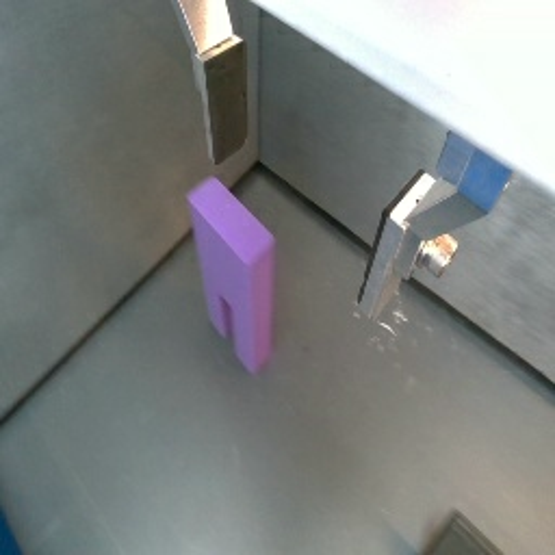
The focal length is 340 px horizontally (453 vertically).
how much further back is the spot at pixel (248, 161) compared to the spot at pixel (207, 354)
By about 8.2 centimeters.

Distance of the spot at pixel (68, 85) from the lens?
Its depth is about 24.8 centimeters.

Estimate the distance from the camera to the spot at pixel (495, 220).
Maybe 25.7 centimeters.

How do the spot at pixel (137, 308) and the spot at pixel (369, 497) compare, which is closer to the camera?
The spot at pixel (369, 497) is the nearer one.

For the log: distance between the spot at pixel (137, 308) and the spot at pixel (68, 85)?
Around 13.6 centimeters, point to point.

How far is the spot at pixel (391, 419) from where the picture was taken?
Roughly 24.1 centimeters from the viewpoint.

